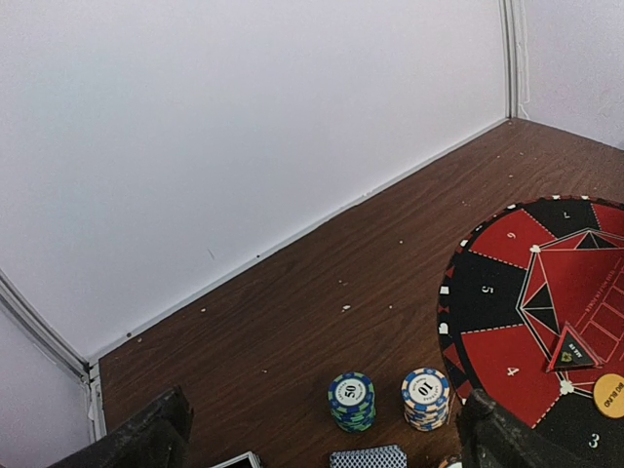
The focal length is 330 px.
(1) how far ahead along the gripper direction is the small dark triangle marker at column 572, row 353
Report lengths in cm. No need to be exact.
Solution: 13
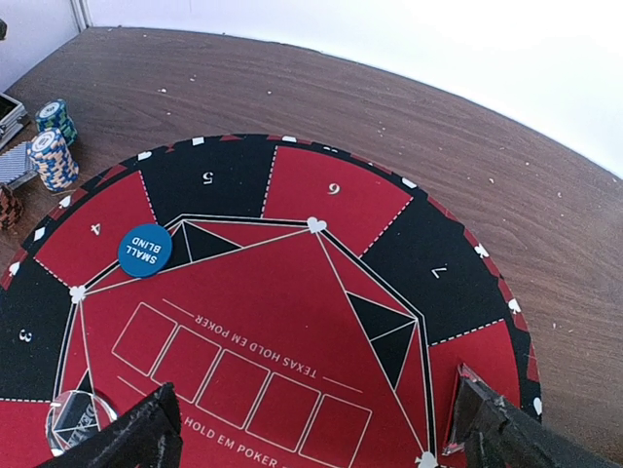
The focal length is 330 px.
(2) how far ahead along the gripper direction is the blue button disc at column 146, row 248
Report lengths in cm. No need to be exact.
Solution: 15
